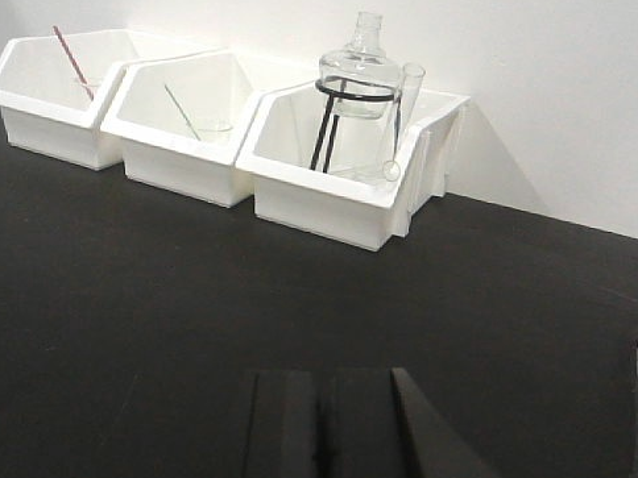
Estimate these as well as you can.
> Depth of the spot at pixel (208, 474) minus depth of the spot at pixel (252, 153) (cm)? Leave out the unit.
-28.7
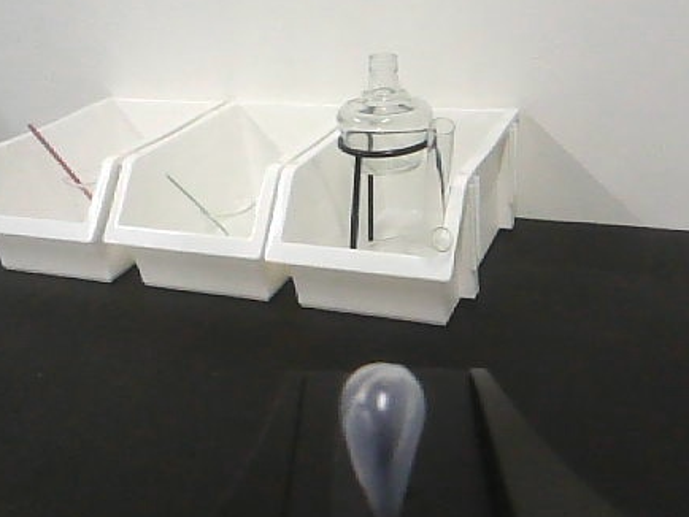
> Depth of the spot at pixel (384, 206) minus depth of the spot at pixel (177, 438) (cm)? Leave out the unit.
11.9
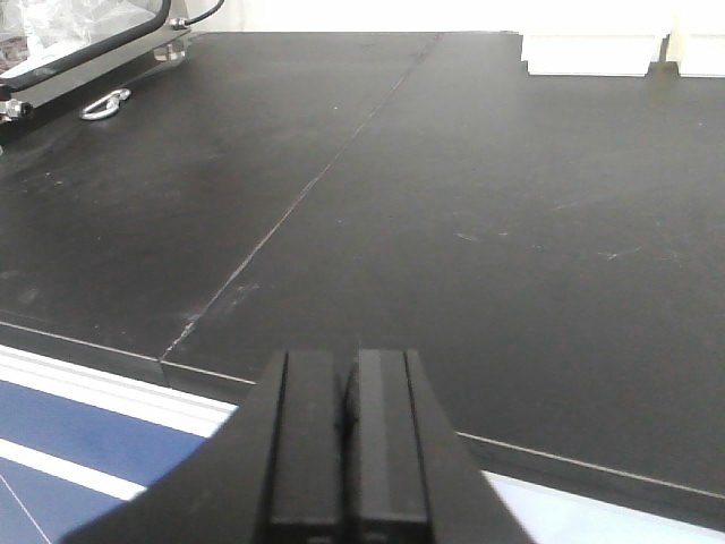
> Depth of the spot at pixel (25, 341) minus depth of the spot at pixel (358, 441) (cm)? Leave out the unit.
30.2
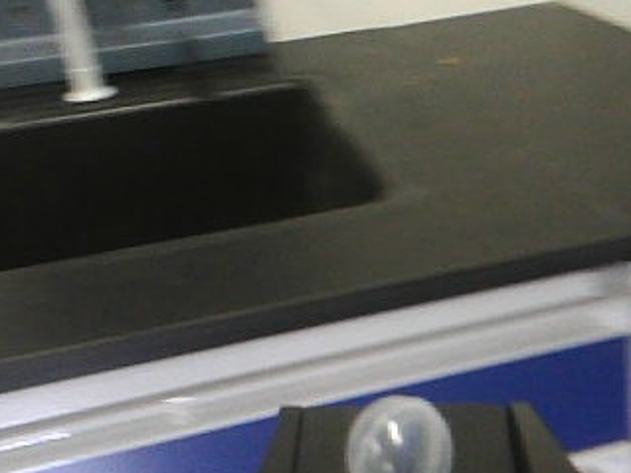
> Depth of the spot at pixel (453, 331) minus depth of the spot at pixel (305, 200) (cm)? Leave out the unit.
-46.4
